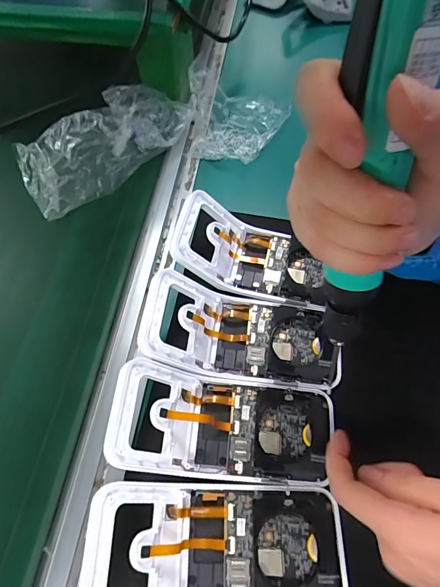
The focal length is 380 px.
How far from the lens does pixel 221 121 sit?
1.637 ft

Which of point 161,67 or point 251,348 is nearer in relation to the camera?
point 251,348

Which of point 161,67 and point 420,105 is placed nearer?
point 420,105

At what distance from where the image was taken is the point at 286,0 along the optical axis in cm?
61.7

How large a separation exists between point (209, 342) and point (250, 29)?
1.804 ft

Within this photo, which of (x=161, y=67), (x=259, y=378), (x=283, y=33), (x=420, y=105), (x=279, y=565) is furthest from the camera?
(x=283, y=33)

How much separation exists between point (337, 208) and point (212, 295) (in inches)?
8.20

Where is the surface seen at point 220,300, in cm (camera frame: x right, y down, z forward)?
(0.1, 0.7, 35.4)

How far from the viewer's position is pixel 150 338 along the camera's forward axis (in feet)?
0.958

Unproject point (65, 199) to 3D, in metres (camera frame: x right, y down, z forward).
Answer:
(-0.179, -0.109, 0.437)

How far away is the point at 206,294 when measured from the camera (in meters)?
0.348

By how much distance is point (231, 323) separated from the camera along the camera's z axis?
1.144 ft

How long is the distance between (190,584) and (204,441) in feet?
0.301

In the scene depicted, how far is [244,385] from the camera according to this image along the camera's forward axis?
1.045ft

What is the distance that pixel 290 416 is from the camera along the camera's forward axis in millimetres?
304

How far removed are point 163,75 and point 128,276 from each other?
259 mm

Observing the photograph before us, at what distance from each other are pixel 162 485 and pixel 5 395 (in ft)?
0.592

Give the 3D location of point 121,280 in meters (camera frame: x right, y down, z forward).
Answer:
(-0.105, -0.014, 0.404)

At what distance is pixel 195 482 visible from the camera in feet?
0.925

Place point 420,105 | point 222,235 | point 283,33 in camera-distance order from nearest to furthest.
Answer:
point 420,105 → point 222,235 → point 283,33

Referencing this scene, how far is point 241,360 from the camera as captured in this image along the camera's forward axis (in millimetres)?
330

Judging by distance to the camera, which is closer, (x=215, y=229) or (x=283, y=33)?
(x=215, y=229)

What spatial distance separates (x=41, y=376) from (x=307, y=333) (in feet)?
0.829
